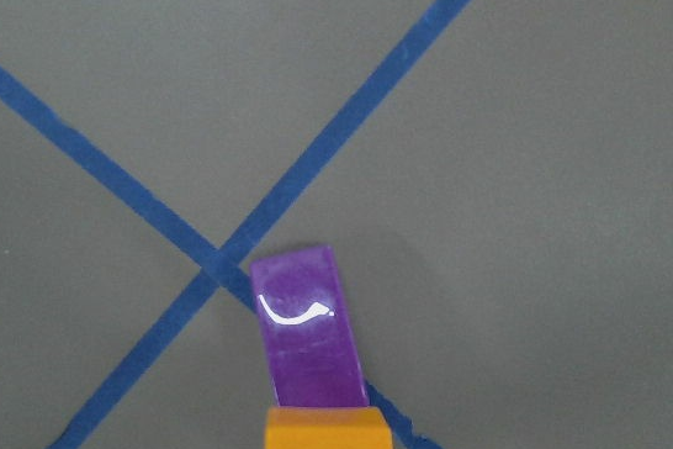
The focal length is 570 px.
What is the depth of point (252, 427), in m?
0.233
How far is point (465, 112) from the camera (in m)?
0.221
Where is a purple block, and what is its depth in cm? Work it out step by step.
Position in the image: (298, 300)
Edges: (263, 344), (349, 324)
Size in pixels = sqrt((349 - 263)^2 + (344 - 324)^2) = 88 px
Physical size: about 3.1 cm
Distance = focal length * physical size / size in pixels = 570 * 3.1 / 88 = 20.1 cm
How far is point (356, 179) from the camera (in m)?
0.224
